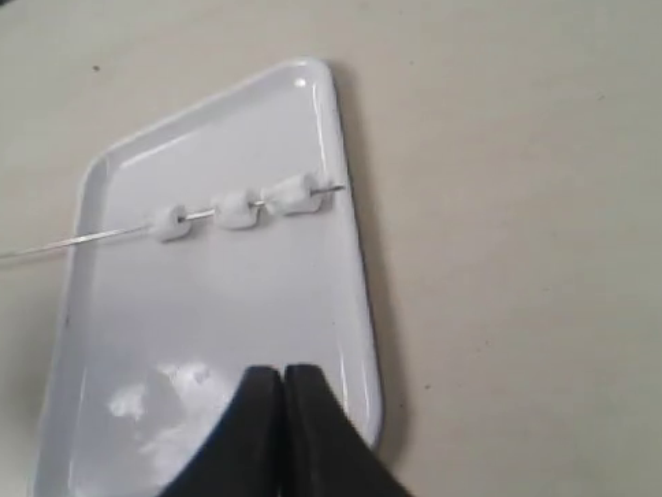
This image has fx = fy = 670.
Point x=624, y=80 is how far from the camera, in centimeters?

Roughly 31.1 cm from the viewpoint.

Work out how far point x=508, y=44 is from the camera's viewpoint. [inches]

Point x=508, y=44 sits about 13.9 in away.

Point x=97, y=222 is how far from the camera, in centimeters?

About 43.7 cm from the camera.

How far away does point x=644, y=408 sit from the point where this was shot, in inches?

9.6 in.

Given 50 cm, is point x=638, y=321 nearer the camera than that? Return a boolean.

true

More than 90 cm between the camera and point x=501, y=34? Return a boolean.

false

